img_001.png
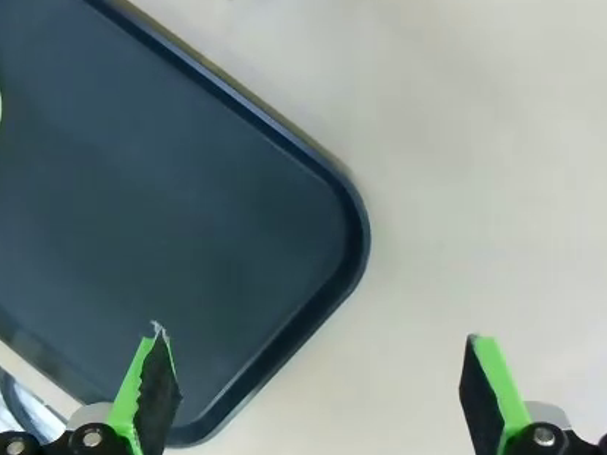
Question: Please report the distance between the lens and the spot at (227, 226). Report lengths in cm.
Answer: Around 31.8 cm

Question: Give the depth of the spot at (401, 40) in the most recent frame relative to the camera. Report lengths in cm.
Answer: Around 27.4 cm

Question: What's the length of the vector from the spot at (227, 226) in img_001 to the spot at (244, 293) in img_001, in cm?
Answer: Around 4.6 cm

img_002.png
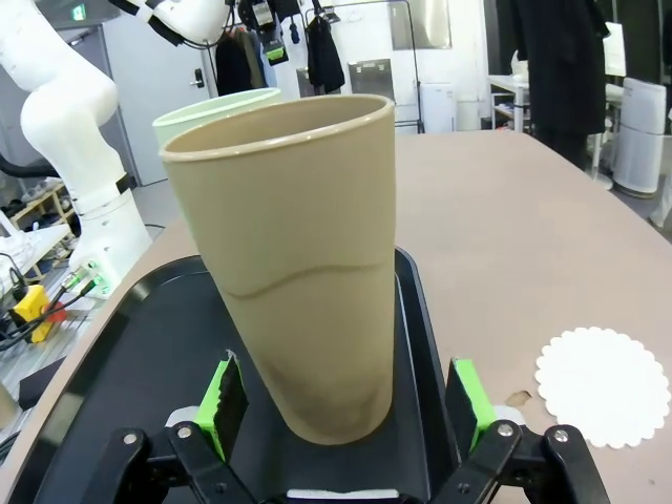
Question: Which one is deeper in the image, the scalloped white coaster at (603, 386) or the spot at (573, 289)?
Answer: The spot at (573, 289)

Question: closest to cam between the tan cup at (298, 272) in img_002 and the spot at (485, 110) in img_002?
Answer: The tan cup at (298, 272) in img_002

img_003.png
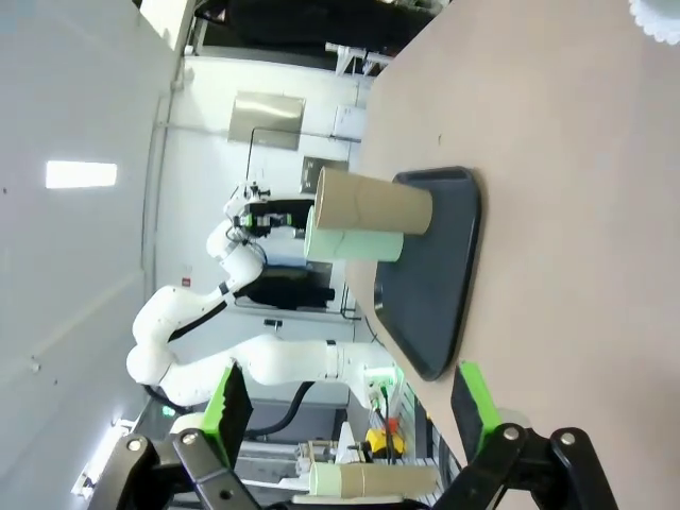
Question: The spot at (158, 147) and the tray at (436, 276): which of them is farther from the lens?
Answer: The spot at (158, 147)

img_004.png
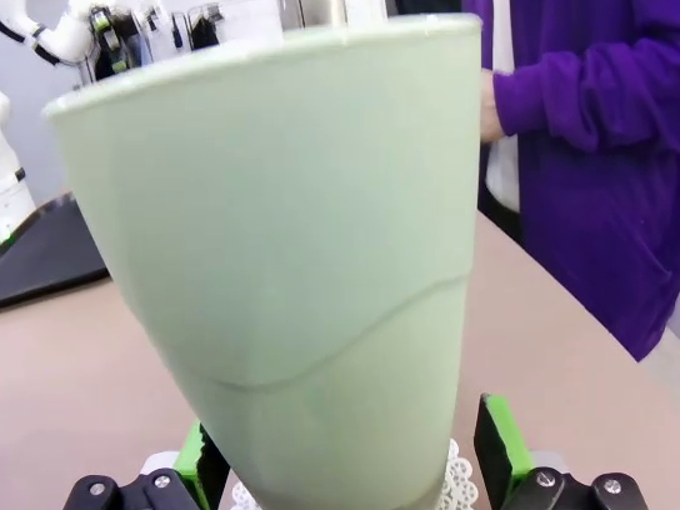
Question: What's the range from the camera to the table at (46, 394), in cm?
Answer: Around 23.5 cm

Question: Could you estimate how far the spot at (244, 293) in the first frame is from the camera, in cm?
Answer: Around 33.2 cm

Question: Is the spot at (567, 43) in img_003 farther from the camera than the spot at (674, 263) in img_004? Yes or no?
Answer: No

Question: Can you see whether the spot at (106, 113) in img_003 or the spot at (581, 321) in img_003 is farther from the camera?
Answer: The spot at (106, 113) in img_003

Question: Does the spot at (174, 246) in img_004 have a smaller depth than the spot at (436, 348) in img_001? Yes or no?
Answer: Yes

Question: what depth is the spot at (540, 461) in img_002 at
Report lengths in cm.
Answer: Around 8.2 cm

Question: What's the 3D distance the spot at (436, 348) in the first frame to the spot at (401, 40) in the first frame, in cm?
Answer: Around 19.6 cm

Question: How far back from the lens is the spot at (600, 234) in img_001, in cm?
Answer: Around 29.8 cm

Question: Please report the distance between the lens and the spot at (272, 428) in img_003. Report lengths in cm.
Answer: Around 96.5 cm

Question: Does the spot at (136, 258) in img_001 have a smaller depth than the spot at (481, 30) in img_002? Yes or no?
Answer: Yes

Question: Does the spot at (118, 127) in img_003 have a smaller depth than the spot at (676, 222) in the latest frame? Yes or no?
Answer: No

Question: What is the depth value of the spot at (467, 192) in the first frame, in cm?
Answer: Around 29.9 cm

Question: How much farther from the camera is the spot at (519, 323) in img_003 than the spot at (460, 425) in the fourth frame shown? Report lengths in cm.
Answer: 13.3 cm

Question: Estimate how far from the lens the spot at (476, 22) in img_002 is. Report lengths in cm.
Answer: Around 313.5 cm

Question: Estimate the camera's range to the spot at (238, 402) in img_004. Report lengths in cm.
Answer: Around 8.1 cm

